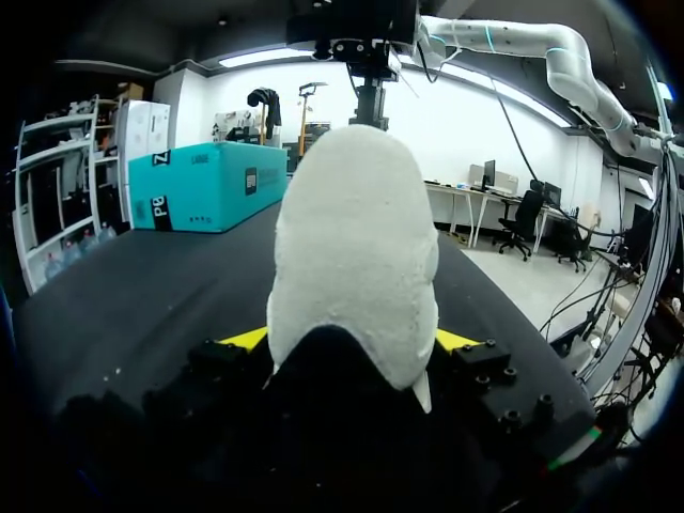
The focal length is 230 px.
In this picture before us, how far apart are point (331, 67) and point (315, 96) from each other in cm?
54.6

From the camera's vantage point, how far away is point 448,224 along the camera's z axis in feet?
10.854

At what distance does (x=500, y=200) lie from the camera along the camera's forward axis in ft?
8.202

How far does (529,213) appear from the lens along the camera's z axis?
6.770ft

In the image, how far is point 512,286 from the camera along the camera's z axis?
1.749 metres

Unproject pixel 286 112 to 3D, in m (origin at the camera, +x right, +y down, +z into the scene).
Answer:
(-0.842, -1.935, 2.639)

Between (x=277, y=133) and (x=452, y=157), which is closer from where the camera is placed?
(x=277, y=133)

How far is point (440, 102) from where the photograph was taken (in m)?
2.488

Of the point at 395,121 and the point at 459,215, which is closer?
the point at 395,121

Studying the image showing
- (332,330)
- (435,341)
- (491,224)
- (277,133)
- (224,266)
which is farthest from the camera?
(491,224)

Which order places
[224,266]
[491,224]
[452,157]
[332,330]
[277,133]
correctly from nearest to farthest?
[332,330] → [224,266] → [277,133] → [452,157] → [491,224]

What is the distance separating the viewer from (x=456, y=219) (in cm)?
322.0

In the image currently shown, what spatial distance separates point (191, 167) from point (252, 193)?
0.164 m

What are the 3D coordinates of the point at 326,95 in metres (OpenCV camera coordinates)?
(-0.284, -2.135, 2.549)

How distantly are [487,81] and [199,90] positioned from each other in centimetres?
439.6

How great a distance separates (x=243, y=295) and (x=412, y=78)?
3.456m

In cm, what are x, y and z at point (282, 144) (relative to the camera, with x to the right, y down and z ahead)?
(-83.6, -138.0, 260.7)

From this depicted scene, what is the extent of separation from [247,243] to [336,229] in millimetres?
286

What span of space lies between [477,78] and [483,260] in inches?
102.67

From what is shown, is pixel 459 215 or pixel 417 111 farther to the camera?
pixel 459 215

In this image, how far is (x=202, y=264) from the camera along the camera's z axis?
0.777ft

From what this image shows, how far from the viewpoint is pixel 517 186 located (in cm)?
284.0

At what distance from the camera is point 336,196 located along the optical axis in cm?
6.8
